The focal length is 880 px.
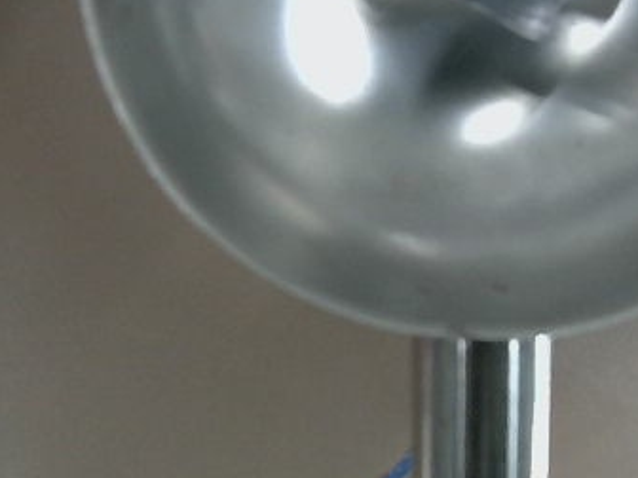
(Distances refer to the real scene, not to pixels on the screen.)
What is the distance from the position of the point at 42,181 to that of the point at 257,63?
0.643 feet

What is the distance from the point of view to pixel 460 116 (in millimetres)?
145

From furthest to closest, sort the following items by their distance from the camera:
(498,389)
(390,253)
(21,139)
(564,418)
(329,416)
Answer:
1. (564,418)
2. (329,416)
3. (21,139)
4. (390,253)
5. (498,389)

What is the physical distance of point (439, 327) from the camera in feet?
0.361

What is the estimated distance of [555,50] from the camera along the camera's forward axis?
145 millimetres

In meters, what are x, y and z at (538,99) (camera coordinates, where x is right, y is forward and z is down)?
(0.037, 0.145, -0.023)

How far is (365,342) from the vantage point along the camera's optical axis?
1.293ft

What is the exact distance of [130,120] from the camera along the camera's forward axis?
5.03 inches

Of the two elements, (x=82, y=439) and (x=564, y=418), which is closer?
(x=82, y=439)

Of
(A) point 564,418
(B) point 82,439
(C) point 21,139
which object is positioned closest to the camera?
(C) point 21,139

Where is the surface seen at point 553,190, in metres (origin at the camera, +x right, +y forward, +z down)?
(0.037, 0.137, -0.008)

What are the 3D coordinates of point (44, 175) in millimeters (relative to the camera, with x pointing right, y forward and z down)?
(-96, 317, -22)

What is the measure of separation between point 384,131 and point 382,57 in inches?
0.53

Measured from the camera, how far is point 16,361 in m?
0.355

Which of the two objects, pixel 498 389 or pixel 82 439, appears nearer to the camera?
pixel 498 389

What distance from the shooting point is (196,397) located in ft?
1.268

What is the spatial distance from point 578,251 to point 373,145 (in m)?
0.037

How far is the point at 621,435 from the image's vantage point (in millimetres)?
474

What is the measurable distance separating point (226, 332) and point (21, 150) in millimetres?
113

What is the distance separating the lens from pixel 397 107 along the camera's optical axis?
14.5 cm

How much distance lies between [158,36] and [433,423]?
0.071 metres

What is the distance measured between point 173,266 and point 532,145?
0.228 metres

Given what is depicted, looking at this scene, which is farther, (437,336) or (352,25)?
(352,25)
